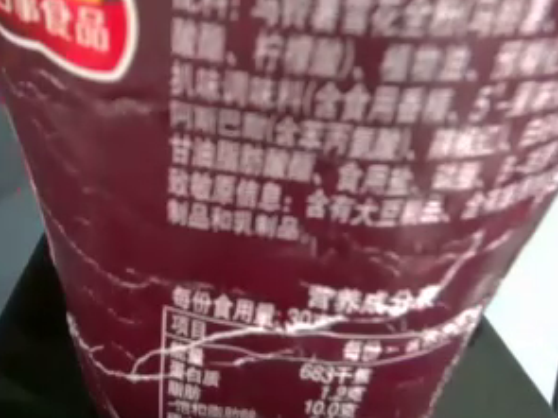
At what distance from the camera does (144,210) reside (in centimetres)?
4.8

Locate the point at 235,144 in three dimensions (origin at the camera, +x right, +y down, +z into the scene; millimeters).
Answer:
(-3, -4, 43)

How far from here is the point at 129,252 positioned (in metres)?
0.051

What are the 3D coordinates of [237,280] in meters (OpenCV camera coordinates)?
(-0.003, 0.006, 0.051)

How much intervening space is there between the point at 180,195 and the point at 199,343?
1.7 centimetres

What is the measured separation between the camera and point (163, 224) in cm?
4.8

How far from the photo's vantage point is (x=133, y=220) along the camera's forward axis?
48 mm

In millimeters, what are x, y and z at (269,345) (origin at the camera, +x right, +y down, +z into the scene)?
(-1, 12, 56)

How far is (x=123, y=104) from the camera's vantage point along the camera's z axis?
42 millimetres

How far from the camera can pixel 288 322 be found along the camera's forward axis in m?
0.054

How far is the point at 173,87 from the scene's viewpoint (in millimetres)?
41

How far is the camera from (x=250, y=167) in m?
0.044

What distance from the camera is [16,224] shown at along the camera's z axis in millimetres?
337
